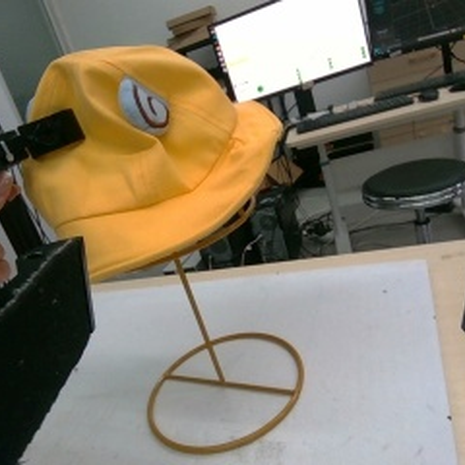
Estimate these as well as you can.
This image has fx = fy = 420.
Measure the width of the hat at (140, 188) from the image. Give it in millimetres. 158
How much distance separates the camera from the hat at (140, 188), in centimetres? 28.1
